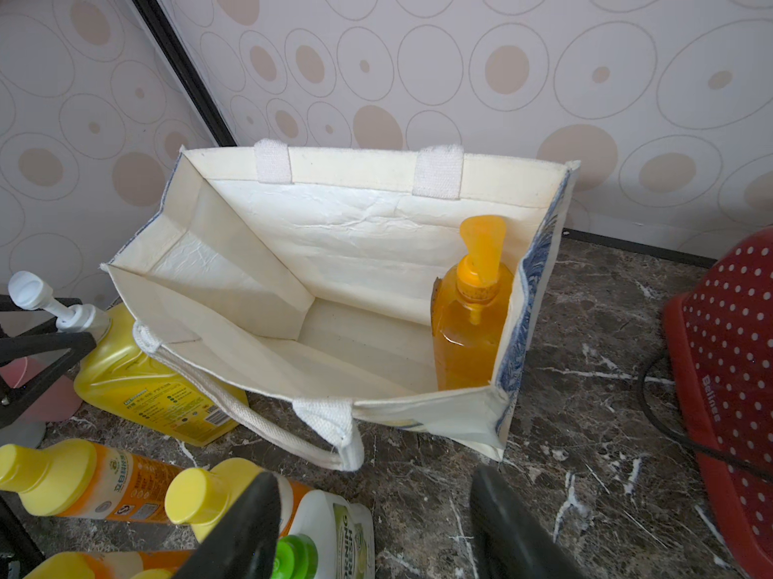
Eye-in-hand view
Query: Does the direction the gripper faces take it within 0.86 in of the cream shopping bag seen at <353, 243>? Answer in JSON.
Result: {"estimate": false}
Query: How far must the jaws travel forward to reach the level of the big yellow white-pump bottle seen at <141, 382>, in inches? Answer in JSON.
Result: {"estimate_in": 7.8}
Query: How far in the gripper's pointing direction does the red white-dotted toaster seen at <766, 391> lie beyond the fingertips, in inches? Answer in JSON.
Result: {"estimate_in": 6.0}
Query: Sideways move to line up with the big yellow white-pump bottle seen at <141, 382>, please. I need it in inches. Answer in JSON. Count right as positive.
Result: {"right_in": -9.2}
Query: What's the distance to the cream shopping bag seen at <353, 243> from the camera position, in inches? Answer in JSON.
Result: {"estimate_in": 14.4}
